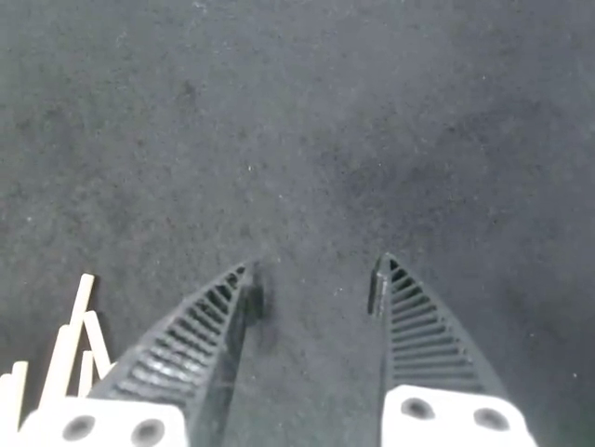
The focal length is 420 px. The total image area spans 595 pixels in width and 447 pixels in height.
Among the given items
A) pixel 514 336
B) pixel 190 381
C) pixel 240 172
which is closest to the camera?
pixel 190 381

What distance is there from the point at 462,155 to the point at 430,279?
0.180ft

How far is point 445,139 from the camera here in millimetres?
185

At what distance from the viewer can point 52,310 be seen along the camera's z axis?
0.696ft

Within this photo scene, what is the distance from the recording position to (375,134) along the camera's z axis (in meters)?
0.192

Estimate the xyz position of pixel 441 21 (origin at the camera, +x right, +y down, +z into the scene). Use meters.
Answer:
(0.068, -0.089, 0.194)

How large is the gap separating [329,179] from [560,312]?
0.106m

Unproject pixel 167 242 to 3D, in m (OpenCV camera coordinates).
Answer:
(-0.060, 0.012, 0.205)

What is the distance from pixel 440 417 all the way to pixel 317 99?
0.156 m

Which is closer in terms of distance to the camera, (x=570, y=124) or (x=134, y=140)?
(x=570, y=124)

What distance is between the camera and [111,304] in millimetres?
206

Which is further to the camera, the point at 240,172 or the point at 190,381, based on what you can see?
the point at 240,172

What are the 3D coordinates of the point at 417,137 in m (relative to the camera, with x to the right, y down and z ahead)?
(0.056, -0.035, 0.187)

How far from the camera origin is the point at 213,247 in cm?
19.9

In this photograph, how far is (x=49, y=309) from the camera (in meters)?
0.212

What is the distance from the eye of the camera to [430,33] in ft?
0.636

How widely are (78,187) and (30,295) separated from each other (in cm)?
6.0

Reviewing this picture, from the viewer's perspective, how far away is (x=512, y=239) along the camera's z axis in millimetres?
172

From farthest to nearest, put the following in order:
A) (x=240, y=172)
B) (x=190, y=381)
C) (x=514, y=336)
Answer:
(x=240, y=172) > (x=514, y=336) > (x=190, y=381)

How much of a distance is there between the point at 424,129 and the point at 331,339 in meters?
0.100

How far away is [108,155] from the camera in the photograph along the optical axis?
221mm

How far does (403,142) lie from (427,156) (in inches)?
0.48
